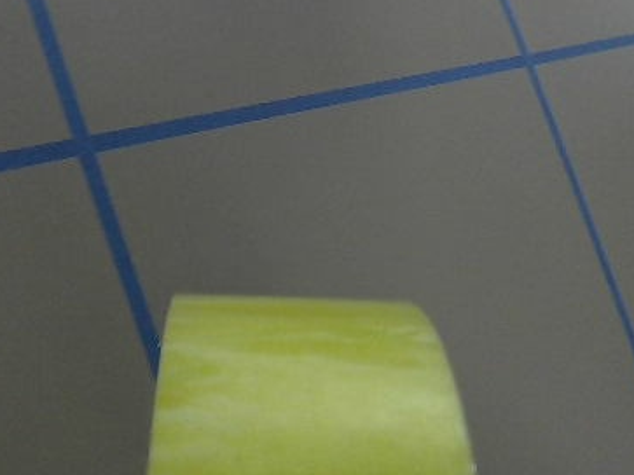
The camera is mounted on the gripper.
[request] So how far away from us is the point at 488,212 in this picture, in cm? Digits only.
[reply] 60.4
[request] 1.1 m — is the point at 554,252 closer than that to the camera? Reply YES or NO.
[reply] YES
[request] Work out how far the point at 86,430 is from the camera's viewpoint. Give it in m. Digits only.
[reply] 0.392
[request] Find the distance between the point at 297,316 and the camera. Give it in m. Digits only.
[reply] 0.157
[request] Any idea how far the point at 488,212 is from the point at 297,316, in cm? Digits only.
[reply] 46.6
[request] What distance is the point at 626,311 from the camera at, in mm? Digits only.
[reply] 678
